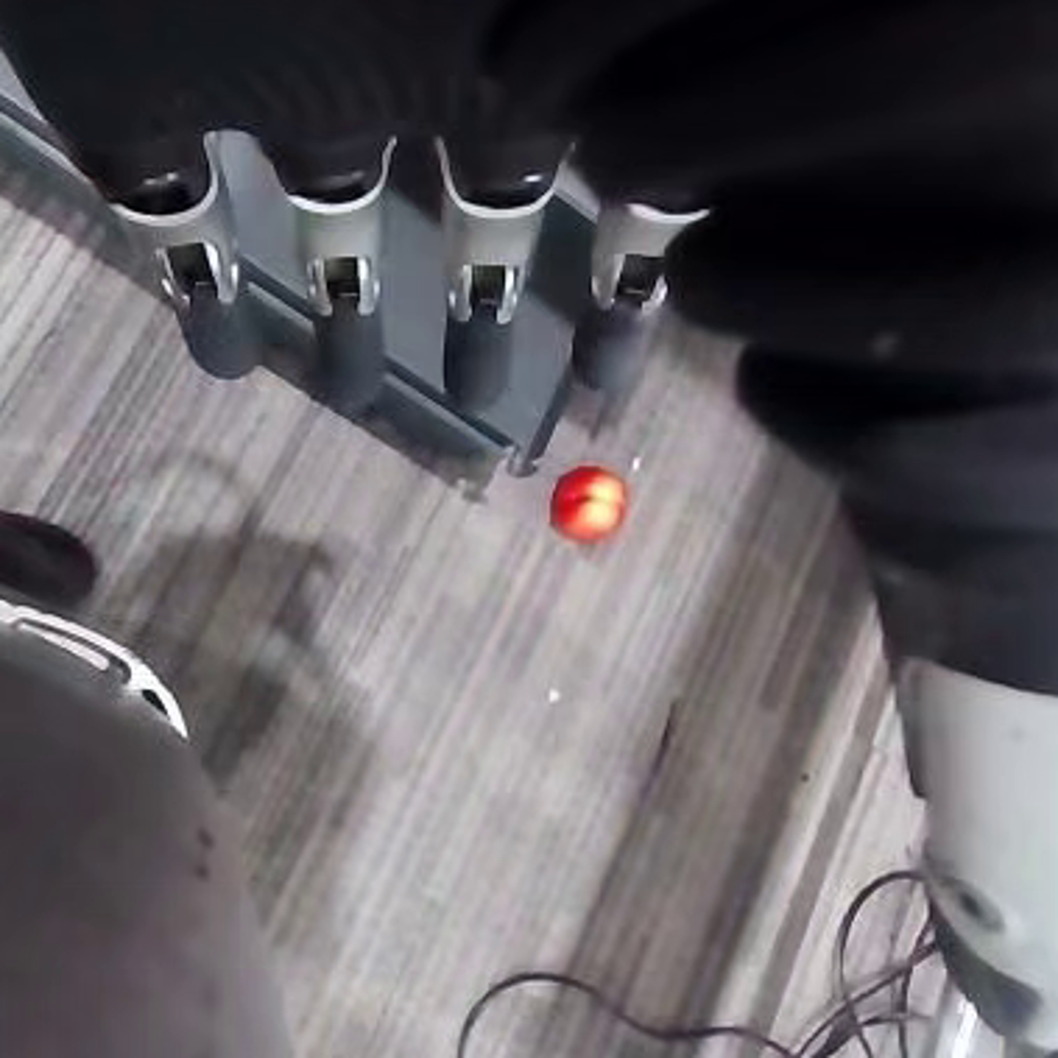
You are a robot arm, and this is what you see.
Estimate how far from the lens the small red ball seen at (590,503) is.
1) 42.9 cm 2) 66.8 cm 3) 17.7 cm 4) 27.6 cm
2
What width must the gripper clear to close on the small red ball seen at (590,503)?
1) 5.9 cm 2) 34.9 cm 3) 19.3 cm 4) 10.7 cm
1
